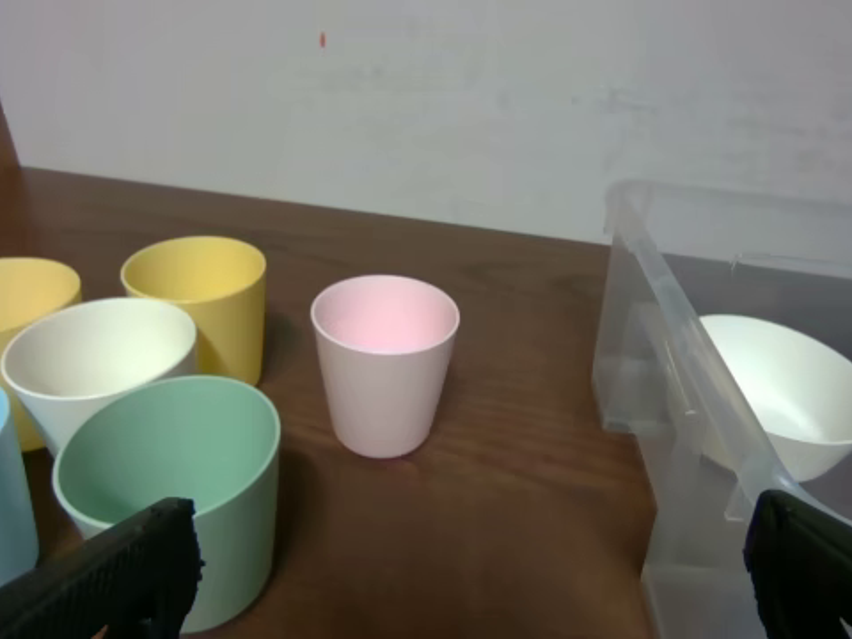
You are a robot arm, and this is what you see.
[request] Trimming a strip off just one side edge, which side, right or left, would you crop to cut out the pink cup located at (384, 316) but keep the green cup located at (180, 441)?
[reply] right
[request] To avoid crossing, the arm entering from the image's right edge should take which object, the pink cup located at (384, 316) or the green cup located at (180, 441)?
[reply] the pink cup
[request] Should someone who says the white cup located at (112, 345) appears left of the gripper in the wrist camera view be corrected?
[reply] no
